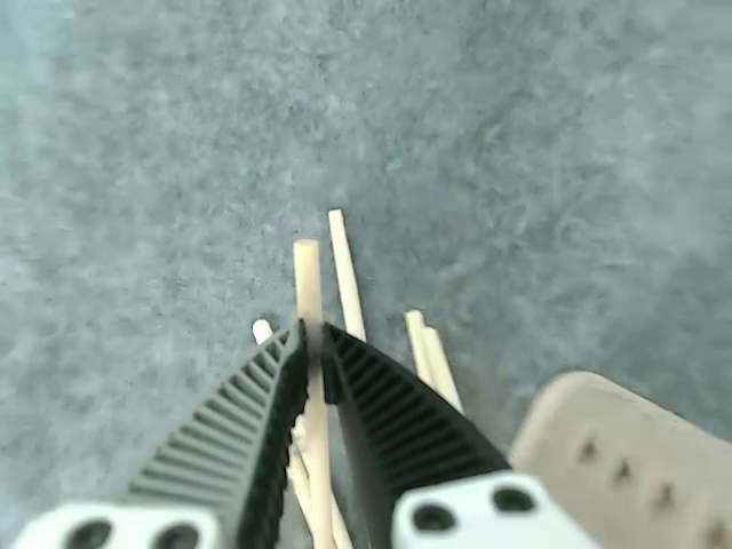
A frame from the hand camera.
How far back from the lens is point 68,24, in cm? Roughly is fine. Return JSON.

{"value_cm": 17}

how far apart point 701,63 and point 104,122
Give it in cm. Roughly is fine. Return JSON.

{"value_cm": 22}

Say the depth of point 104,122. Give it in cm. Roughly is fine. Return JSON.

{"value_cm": 17}

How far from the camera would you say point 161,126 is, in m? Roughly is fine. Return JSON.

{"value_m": 0.17}

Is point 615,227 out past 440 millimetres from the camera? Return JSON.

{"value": false}

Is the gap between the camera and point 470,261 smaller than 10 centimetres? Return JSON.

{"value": false}

